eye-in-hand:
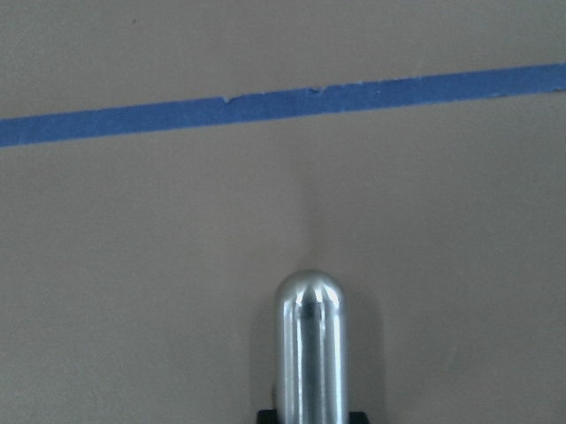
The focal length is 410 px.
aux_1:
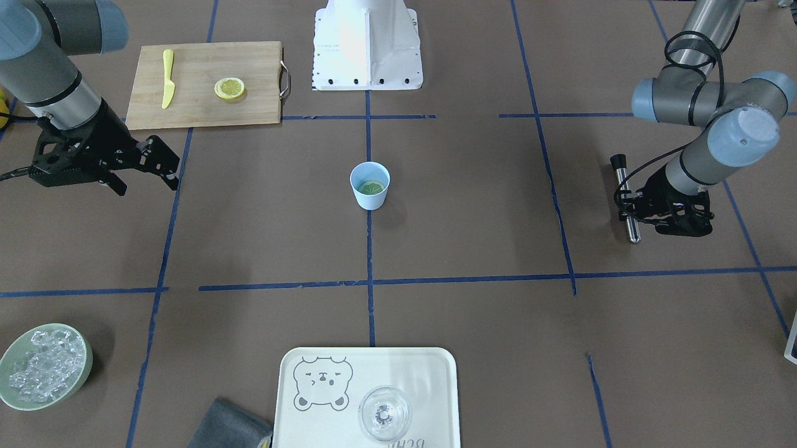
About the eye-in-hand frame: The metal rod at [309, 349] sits 14.4 centimeters from the camera.
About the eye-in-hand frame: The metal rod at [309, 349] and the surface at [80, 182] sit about 10.3 centimeters from each other.
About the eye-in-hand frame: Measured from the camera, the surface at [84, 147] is 15.0 centimeters away.
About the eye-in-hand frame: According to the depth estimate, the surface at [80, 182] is 15.1 centimeters from the camera.
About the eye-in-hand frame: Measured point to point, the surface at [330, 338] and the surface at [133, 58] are 12.3 centimeters apart.
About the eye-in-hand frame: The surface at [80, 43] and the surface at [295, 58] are 7.7 centimeters apart.
